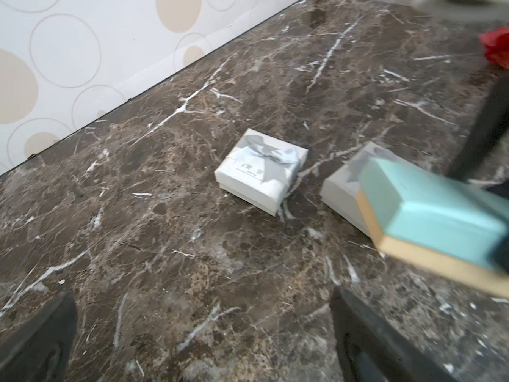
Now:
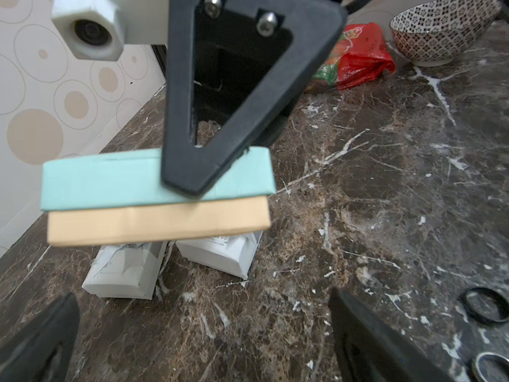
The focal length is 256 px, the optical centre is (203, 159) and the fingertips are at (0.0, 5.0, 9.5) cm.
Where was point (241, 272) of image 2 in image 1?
[383, 242]
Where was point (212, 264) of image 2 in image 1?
[353, 217]
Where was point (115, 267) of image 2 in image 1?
[256, 172]
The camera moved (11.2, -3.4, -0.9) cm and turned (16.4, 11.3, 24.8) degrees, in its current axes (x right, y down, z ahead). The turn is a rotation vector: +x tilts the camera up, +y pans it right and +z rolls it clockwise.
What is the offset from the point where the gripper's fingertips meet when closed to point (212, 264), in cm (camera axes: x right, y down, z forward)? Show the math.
Same point in image 1: (353, 217)
Lens distortion: small
Without the rotation = (353, 217) rotated by (-16.4, -11.3, -24.8) degrees = (325, 230)
Shift in x = 325 - 212 = 113 px
Pixels from centre = 325 - 203 = 122 px
Depth = (focal length × move right - pixels from centre × move ahead) / shift = (256 × 11.2 - 122 × (-0.9)) / 113 = (2867.2 - (-109.8)) / 113 = 2977 / 113 = 26.3 cm
Right of the camera ≈ 0.9 cm
Down from the camera ≈ 10.1 cm
From the fingertips = (right, down, depth) - fingertips = (0.9, 10.1, 26.3) - (0.0, 5.0, 9.5) = (0.9, 5.1, 16.8) cm
If I closed now, would that point be between the fingertips? no
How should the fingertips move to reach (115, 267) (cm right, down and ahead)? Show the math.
Same point in image 1: (256, 172)
Lens distortion: small
Without the rotation = (256, 172) rotated by (-16.4, -11.3, -24.8) degrees = (224, 232)
Shift in x = 224 - 115 = 109 px
Pixels from centre = 224 - 203 = 21 px
Depth = (focal length × move right - pixels from centre × move ahead) / shift = (256 × 11.2 - 21 × (-0.9)) / 109 = (2867.2 - (-18.9)) / 109 = 2886.1 / 109 = 26.5 cm
Right of the camera ≈ -9.1 cm
Down from the camera ≈ 10.5 cm
From the fingertips = (right, down, depth) - fingertips = (-9.1, 10.5, 26.5) - (0.0, 5.0, 9.5) = (-9.1, 5.5, 17.0) cm
If I closed now, would that point be between the fingertips? no
